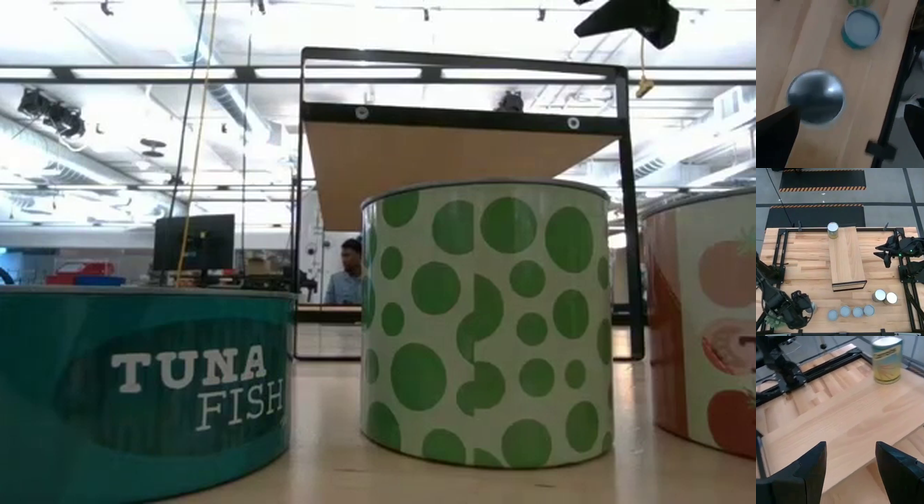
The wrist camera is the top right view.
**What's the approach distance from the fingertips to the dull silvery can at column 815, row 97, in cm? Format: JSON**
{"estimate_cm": 6.0}

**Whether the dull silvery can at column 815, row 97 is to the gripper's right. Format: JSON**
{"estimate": false}

